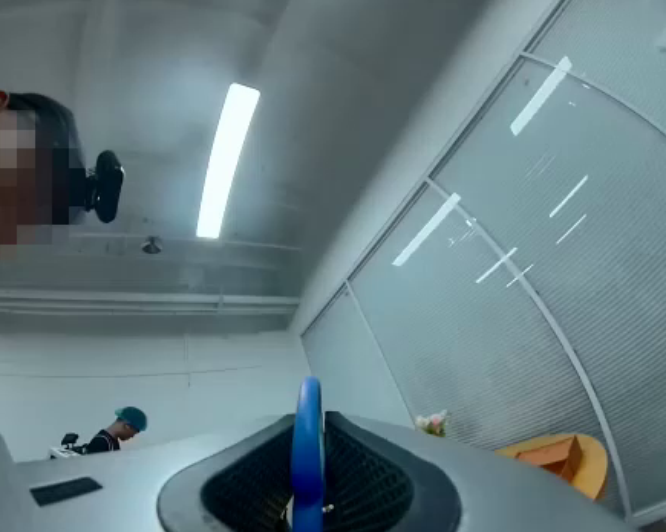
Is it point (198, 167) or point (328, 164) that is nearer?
point (198, 167)

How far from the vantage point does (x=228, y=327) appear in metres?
2.585

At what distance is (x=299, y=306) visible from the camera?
276.0 cm

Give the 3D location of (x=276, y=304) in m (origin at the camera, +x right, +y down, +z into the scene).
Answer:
(-0.663, 0.451, 2.618)

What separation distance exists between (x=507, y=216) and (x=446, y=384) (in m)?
1.040

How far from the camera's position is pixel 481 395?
107.4 centimetres

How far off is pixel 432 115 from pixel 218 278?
274.6cm

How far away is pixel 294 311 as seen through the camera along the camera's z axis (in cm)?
282.0

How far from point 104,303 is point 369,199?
2659 mm

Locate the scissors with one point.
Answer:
[306, 470]

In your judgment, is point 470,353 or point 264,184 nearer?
point 470,353

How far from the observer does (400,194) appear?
1.732 metres

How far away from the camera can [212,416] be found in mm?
1771

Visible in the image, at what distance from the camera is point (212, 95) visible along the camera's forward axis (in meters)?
1.682

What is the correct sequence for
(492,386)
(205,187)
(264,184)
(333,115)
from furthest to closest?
(264,184) → (333,115) → (205,187) → (492,386)

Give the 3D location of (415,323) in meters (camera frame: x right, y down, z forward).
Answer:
(0.573, 0.383, 1.520)

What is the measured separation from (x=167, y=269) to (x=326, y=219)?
1984mm

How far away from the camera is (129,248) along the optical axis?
6.946ft
